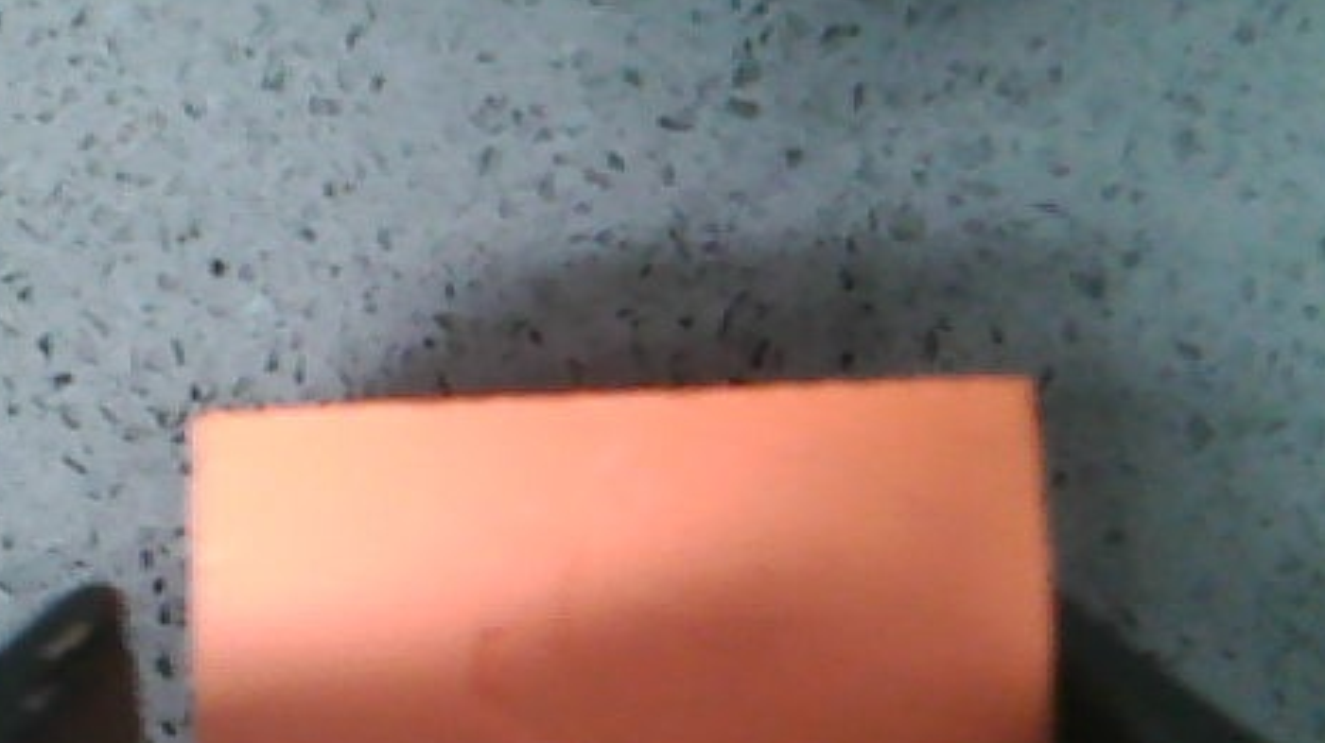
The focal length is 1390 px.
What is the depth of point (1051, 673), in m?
0.096
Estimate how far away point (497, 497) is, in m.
0.096
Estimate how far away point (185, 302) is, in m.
0.158
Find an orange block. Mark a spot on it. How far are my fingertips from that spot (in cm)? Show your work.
Where the fingertips would meet: at (574, 682), depth ≈ 11.7 cm
Orange block: at (614, 701), depth ≈ 9.4 cm
Forward = object depth - fingertip depth = 9.4 - 11.7 = -2.3 cm
Right of the fingertips ≈ 0.2 cm
Down from the fingertips ≈ -0.5 cm
Total distance = √(forward² + right² + down²) = √((-2.3)² + 0.2² + (-0.5)²) = 2.4 cm
